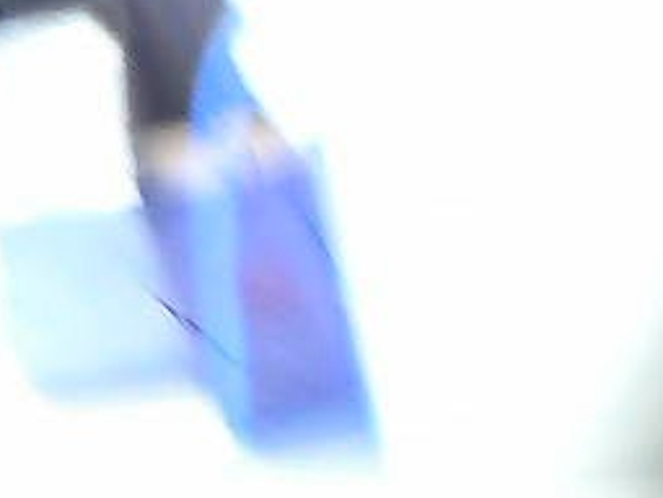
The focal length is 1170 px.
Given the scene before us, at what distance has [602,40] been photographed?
426 millimetres

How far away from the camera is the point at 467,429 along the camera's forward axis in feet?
1.04

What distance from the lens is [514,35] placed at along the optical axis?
0.44m

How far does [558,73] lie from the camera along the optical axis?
41.9cm

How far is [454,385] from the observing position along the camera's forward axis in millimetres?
326

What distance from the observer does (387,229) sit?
0.38m

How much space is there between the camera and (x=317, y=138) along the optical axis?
417 mm

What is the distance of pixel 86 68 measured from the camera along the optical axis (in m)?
1.27
